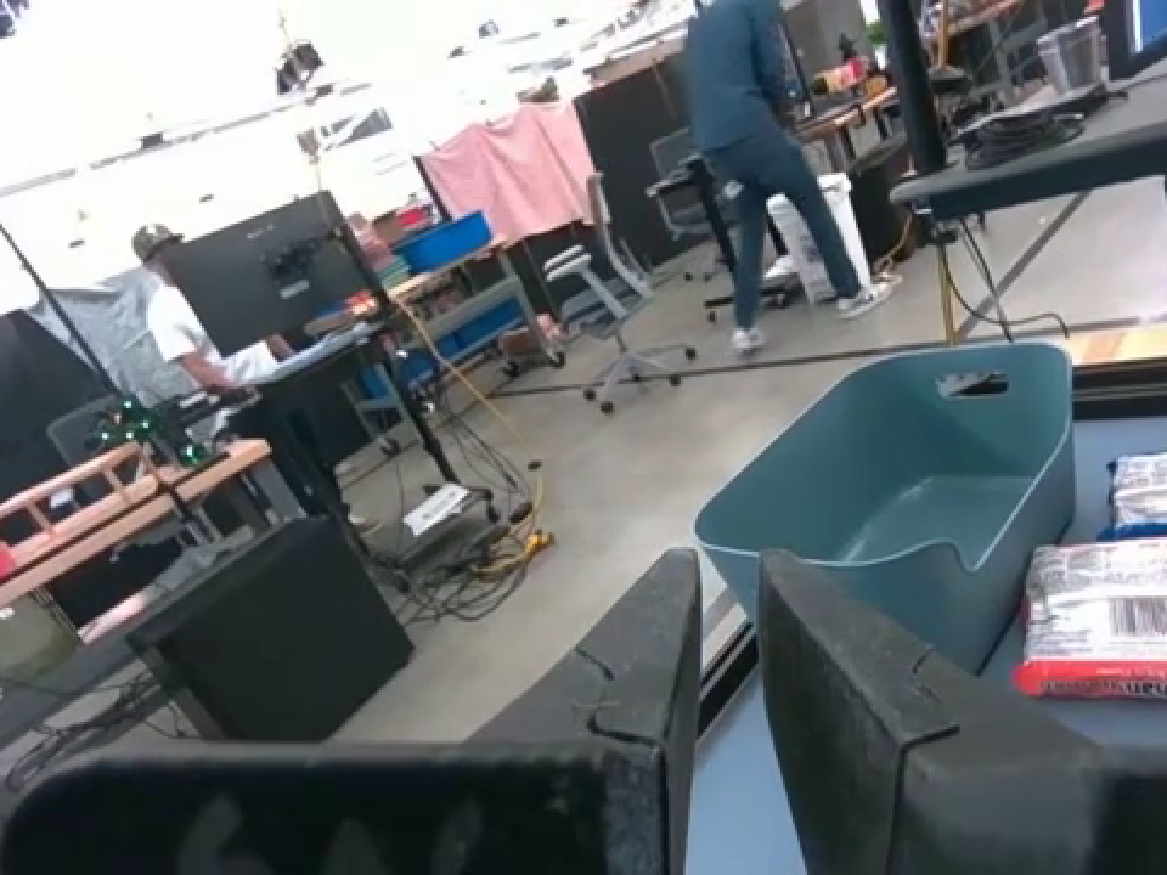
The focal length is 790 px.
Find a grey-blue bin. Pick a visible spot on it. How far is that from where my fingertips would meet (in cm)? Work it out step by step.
Where the fingertips would meet: at (729, 582), depth ≈ 11.0 cm
Grey-blue bin: at (910, 487), depth ≈ 67.4 cm
Forward = object depth - fingertip depth = 67.4 - 11.0 = 56.4 cm
Right of the fingertips ≈ 20.8 cm
Down from the fingertips ≈ 1.7 cm
Total distance = sqrt(forward^2 + right^2 + down^2) = sqrt(56.4^2 + 20.8^2 + 1.7^2) = 60.1 cm
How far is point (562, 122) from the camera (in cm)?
558.7
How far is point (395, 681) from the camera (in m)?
2.55
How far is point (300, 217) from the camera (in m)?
2.92
